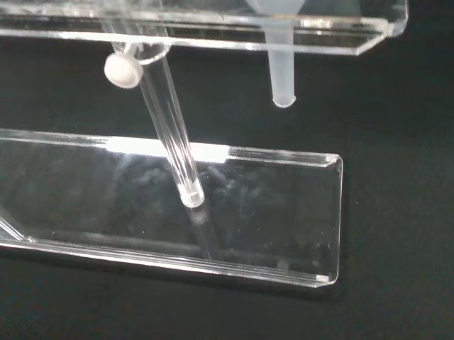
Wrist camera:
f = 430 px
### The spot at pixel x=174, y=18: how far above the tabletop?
0.176 meters

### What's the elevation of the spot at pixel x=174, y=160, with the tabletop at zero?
0.057 meters

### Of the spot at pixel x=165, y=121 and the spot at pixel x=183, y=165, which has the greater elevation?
the spot at pixel x=165, y=121

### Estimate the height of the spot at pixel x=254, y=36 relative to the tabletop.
0.173 meters

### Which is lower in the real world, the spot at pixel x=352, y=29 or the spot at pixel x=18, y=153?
the spot at pixel x=18, y=153

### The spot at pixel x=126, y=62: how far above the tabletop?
0.149 meters

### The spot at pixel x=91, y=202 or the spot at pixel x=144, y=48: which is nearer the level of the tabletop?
the spot at pixel x=91, y=202

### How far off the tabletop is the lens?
0.257 meters

